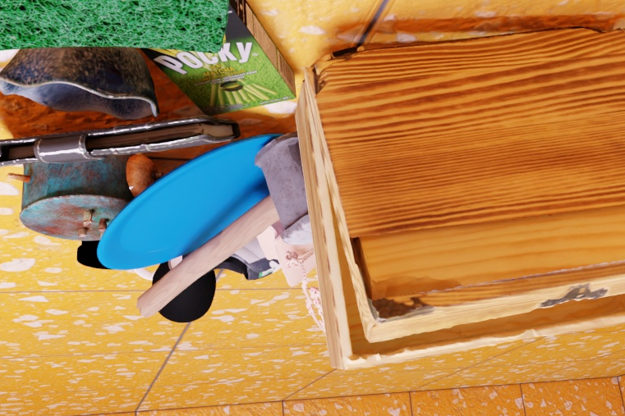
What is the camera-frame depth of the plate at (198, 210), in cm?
75.5
